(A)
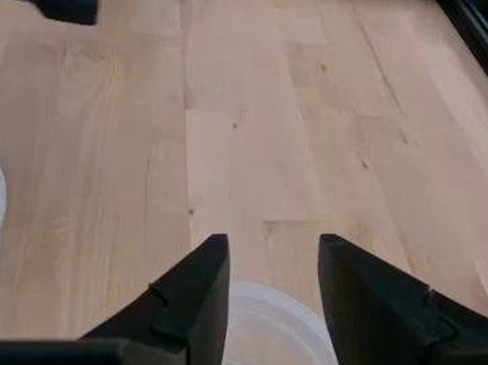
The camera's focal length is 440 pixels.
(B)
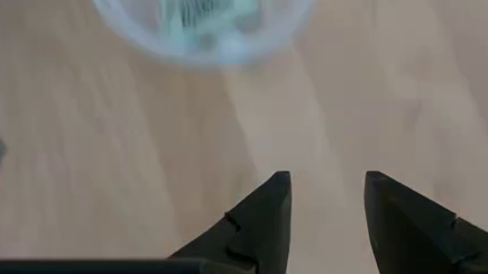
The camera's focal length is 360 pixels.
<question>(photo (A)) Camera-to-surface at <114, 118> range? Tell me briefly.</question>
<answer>Around 0.311 m.</answer>
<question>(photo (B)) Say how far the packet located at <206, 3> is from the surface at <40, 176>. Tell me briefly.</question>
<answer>Somewhere around 0.128 m.</answer>
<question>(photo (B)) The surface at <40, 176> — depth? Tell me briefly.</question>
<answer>Roughly 0.203 m from the viewpoint.</answer>
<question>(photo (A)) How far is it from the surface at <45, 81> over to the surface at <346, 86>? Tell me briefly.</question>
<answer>Best guess: 0.245 m.</answer>
